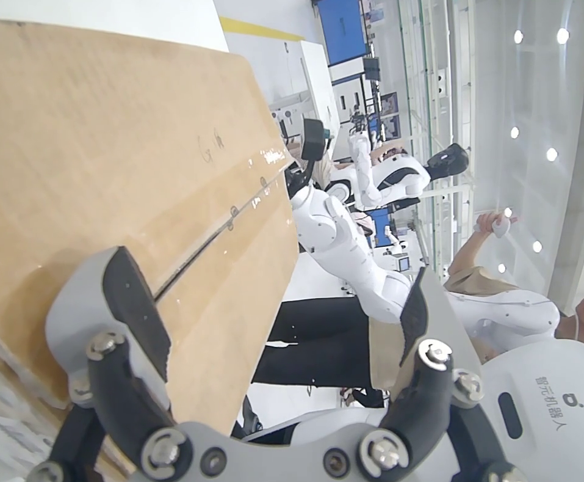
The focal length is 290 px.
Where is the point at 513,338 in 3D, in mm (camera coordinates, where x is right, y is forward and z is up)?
(441, 576, -193)

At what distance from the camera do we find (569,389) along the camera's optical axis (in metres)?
0.39

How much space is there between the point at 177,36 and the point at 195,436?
0.58 m

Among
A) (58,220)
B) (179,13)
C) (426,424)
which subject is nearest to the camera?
(426,424)

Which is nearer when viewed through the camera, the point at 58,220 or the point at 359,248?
the point at 58,220

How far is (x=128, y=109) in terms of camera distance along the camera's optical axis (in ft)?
0.45

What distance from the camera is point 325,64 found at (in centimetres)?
200.6

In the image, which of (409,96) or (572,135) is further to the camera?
(409,96)

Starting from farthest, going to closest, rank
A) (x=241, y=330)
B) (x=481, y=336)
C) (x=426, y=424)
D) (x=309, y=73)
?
(x=309, y=73) > (x=481, y=336) > (x=241, y=330) > (x=426, y=424)

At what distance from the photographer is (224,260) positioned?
198 mm

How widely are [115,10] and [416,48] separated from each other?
6.71m

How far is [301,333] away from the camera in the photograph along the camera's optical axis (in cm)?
126.1

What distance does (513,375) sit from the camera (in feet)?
1.47

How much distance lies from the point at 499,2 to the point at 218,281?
7043 mm

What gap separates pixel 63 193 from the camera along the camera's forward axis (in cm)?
10.1

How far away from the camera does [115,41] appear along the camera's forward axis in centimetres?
13.7

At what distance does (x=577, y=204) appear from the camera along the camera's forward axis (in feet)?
15.14

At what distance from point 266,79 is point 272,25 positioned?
888 mm

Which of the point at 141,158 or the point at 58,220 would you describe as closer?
the point at 58,220

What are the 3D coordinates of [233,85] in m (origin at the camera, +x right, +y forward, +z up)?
(-0.051, 0.256, 0.136)

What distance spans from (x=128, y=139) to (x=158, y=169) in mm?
21

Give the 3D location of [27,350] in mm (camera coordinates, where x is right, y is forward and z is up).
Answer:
(-81, 79, -33)

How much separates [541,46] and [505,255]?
3.70 meters
